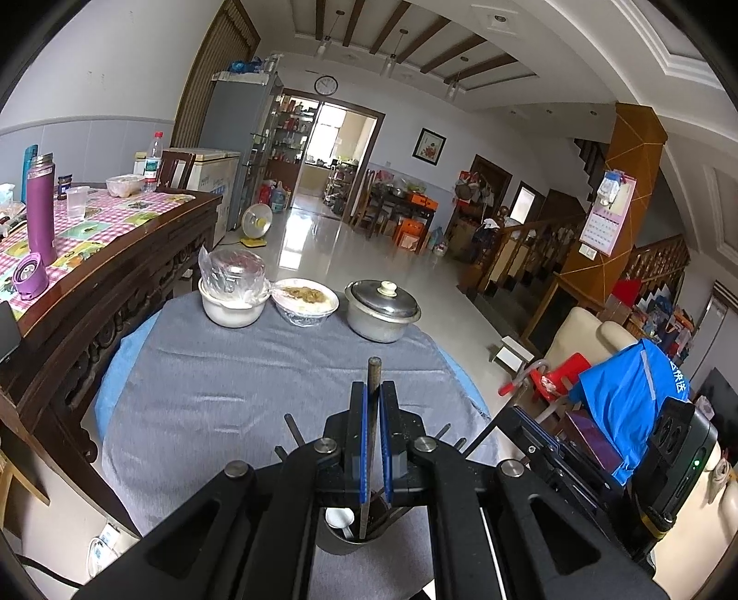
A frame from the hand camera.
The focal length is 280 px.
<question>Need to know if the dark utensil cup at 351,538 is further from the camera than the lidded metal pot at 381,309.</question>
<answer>No</answer>
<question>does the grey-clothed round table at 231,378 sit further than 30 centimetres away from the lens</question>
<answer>Yes</answer>
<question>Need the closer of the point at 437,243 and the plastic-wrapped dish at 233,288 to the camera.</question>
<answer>I'd say the plastic-wrapped dish at 233,288.</answer>
